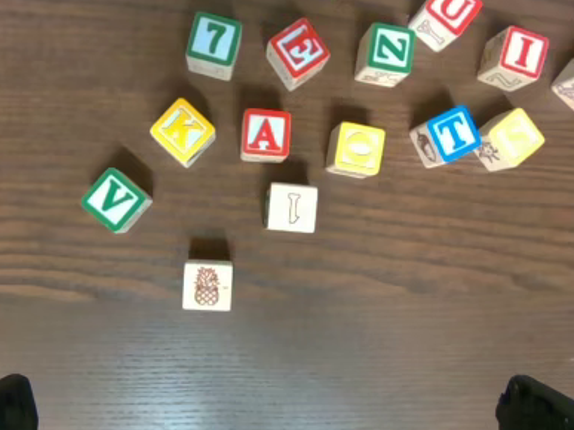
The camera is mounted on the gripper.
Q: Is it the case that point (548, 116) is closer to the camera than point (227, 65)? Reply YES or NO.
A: NO.
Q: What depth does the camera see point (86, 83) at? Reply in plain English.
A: The camera is separated from point (86, 83) by 32.3 centimetres.
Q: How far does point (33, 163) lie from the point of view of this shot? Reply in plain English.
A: The z-distance from the camera to point (33, 163) is 31.7 centimetres.
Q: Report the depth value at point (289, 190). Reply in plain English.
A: Point (289, 190) has a depth from the camera of 30.9 centimetres.
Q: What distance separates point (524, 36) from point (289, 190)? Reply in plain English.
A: distance from point (524, 36) to point (289, 190) is roughly 19.0 centimetres
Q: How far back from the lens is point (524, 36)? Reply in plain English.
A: The z-distance from the camera to point (524, 36) is 33.4 centimetres.
